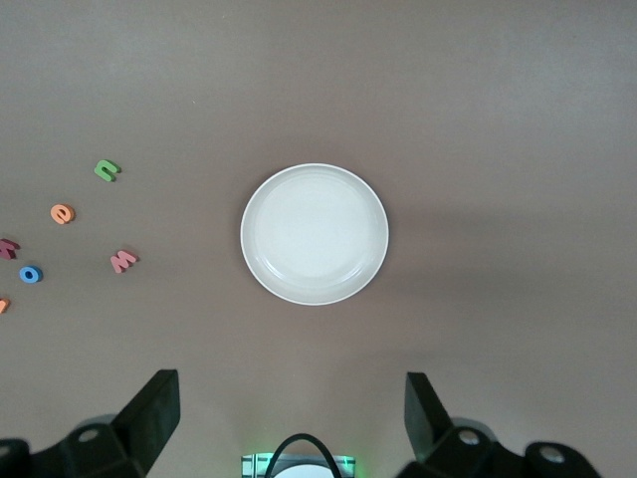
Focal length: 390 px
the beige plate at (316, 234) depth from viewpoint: 21.1 in
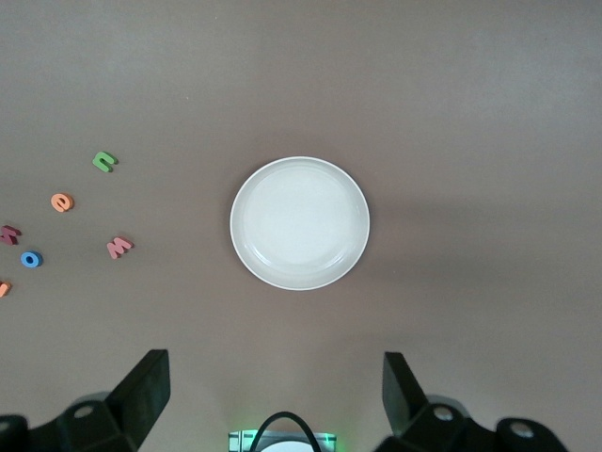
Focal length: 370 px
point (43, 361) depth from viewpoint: 23.6 in
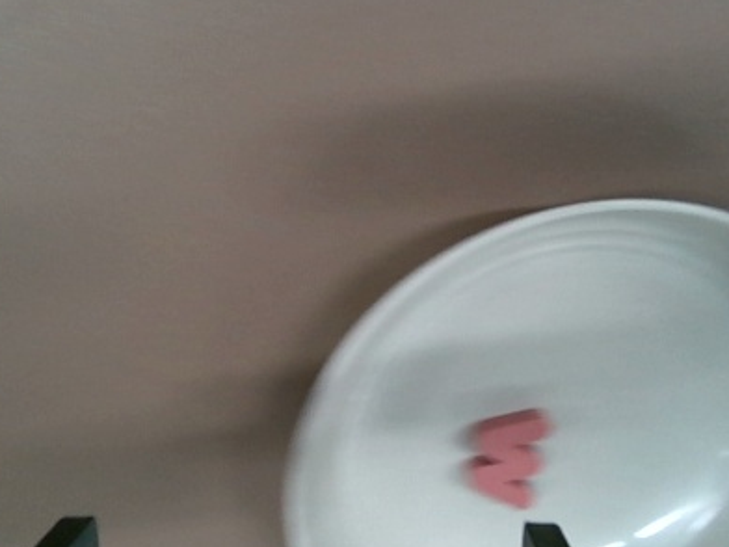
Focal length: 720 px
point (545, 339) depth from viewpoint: 9.3 in
